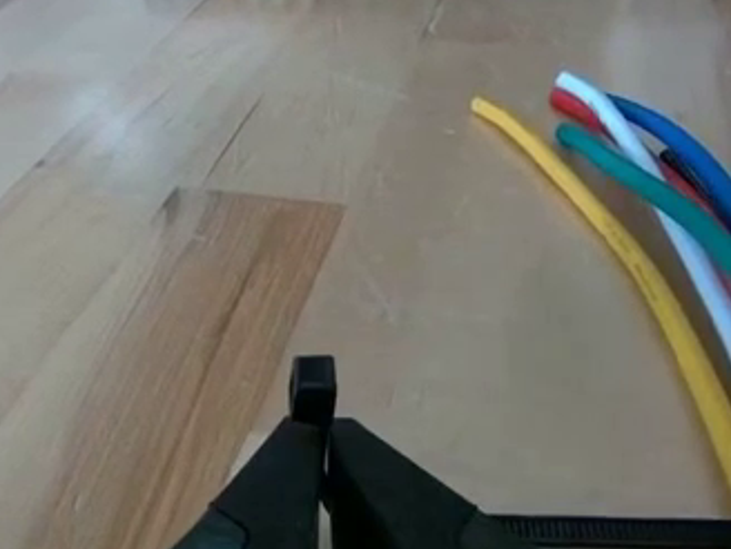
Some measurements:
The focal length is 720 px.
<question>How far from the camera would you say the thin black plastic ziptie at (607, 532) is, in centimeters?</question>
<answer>11.8</answer>
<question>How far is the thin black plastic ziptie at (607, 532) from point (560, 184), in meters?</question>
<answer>0.097</answer>
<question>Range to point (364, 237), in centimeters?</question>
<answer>17.8</answer>
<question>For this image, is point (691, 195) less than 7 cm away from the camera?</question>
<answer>no</answer>
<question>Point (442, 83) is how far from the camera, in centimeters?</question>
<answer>24.0</answer>
